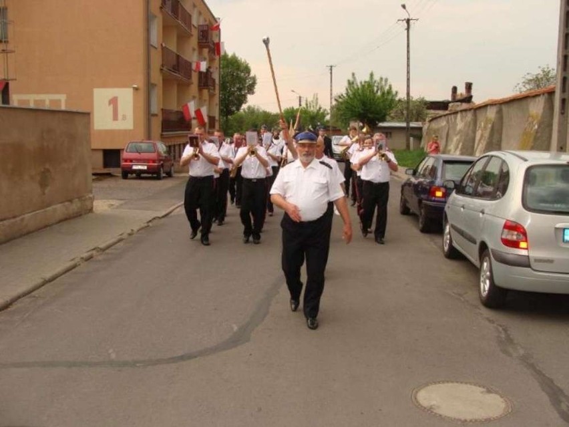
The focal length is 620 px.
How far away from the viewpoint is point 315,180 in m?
5.56

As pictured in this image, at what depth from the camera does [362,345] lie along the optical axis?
5.17 m

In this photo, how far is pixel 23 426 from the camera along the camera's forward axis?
372 cm

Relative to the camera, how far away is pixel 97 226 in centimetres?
1135

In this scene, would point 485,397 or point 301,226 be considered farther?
point 301,226

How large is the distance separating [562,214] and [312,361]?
275cm

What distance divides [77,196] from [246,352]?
27.6 feet

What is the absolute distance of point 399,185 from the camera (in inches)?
894

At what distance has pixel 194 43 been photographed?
41844 millimetres

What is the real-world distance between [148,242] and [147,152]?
48.8ft

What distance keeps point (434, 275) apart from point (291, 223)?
2883 mm

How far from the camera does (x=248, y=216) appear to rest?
10.1 metres

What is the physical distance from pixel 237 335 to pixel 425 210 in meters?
6.33

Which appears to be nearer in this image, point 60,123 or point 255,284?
point 255,284

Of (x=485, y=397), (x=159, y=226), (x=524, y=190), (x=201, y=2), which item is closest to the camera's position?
(x=485, y=397)

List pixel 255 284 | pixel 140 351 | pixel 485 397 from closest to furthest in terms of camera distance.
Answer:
pixel 485 397, pixel 140 351, pixel 255 284

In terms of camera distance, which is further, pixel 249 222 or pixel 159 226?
pixel 159 226

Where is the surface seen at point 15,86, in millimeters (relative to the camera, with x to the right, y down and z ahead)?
(-12229, -5758, 28328)

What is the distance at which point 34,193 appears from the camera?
10.4 meters

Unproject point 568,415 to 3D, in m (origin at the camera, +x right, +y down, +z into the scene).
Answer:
(1.76, 1.25, 3.88)

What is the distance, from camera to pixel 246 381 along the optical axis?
438cm

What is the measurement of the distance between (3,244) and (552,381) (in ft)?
25.6

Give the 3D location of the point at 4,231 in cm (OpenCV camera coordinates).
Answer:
(-417, 27, 928)
